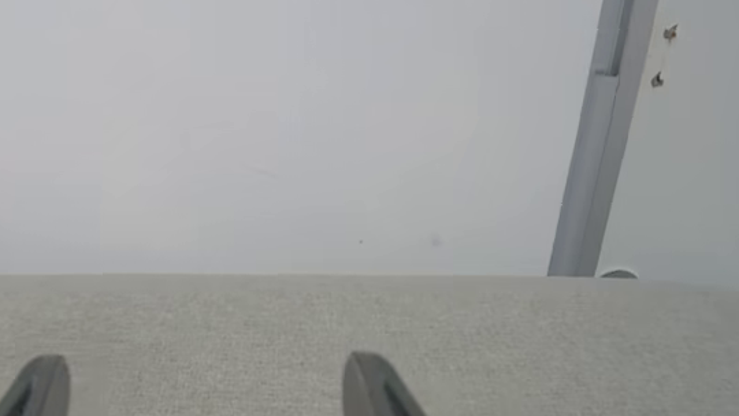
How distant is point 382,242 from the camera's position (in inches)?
25.28

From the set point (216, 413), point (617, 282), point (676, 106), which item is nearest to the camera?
point (216, 413)

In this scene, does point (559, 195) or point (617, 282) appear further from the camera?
point (559, 195)

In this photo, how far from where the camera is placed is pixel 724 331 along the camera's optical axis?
1.365 feet

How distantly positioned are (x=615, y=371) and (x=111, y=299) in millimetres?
272

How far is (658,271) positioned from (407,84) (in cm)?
30.2

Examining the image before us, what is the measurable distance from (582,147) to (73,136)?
17.05 inches

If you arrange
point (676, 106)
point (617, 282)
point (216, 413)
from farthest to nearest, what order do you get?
point (676, 106) > point (617, 282) > point (216, 413)

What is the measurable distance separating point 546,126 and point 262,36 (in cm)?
24.8

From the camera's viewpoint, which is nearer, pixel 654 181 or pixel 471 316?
pixel 471 316

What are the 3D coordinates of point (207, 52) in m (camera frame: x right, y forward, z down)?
(-0.131, 0.550, -0.128)

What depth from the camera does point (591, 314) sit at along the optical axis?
0.417 meters

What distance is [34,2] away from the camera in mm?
505

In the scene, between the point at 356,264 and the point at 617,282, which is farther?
the point at 356,264

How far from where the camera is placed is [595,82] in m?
0.613

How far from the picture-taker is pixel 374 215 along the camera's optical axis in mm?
630

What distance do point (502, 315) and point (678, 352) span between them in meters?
0.084

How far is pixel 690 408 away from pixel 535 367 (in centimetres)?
6.5

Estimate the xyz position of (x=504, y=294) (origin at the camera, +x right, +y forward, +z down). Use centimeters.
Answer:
(7.7, 43.1, 5.2)

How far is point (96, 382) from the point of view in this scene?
30.7 cm

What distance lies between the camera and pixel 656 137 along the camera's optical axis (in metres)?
0.647

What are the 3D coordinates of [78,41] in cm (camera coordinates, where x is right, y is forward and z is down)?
(-23.4, 52.4, -13.9)

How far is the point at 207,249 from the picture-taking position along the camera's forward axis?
61.7 cm
